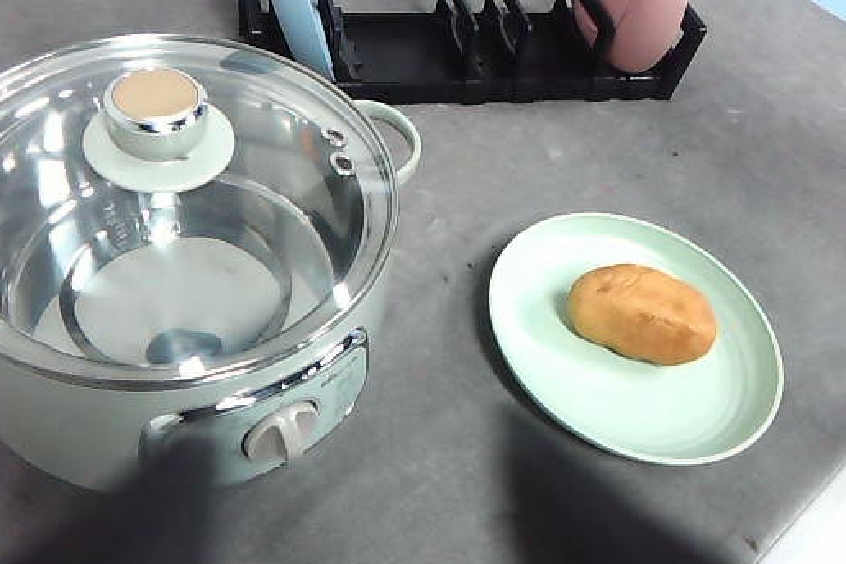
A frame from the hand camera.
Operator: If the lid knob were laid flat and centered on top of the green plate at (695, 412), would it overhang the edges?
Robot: no
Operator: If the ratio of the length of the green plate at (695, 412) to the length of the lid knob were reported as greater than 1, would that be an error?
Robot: no
